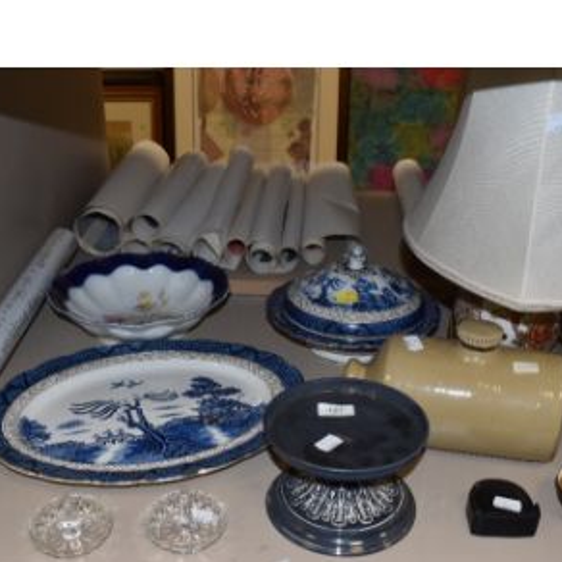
[INFO] camera range to the cream stoneware jug: 1.27 metres
[INFO] the table lamp camera depth: 1.21 metres
[INFO] the blue and white plate @ column 137, row 410 range from camera: 1.38 metres
